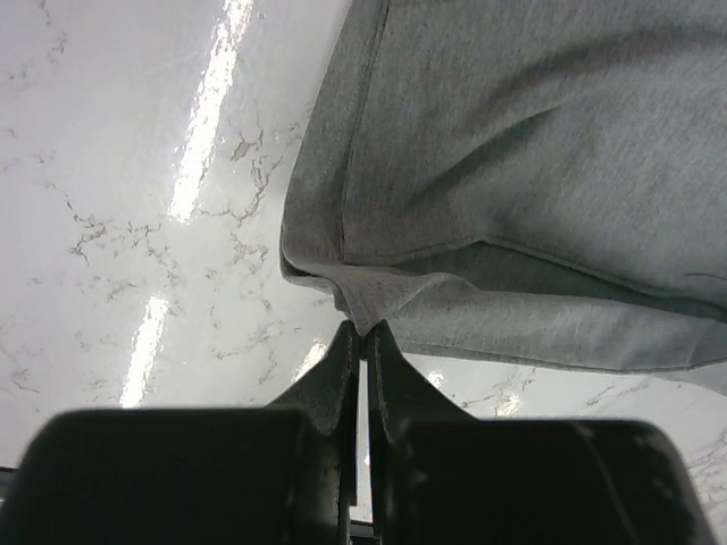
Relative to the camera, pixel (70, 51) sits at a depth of 17.0 cm.
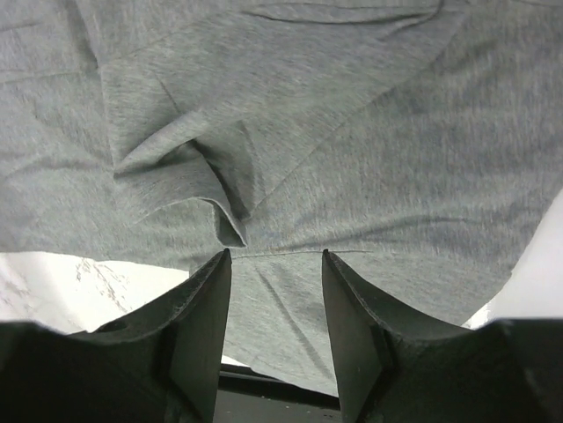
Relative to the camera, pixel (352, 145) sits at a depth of 17.7 cm.
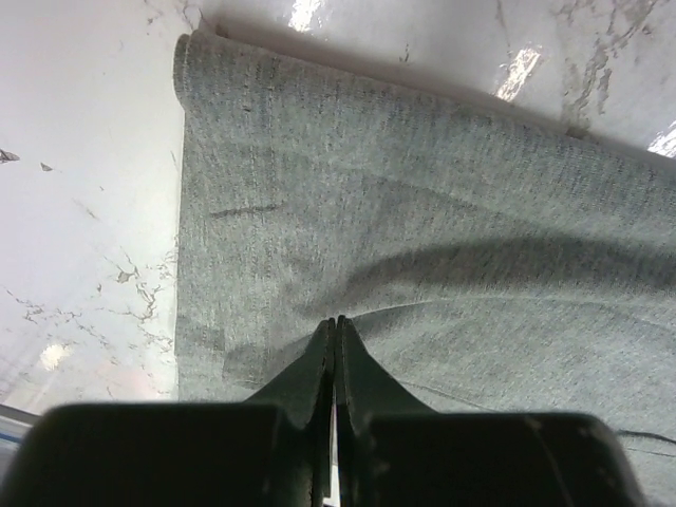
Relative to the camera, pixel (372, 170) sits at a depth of 12.2 cm.
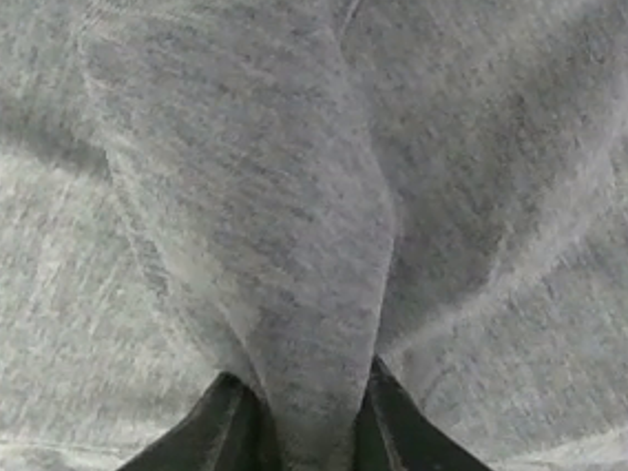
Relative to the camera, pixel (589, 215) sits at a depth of 16.6 cm.
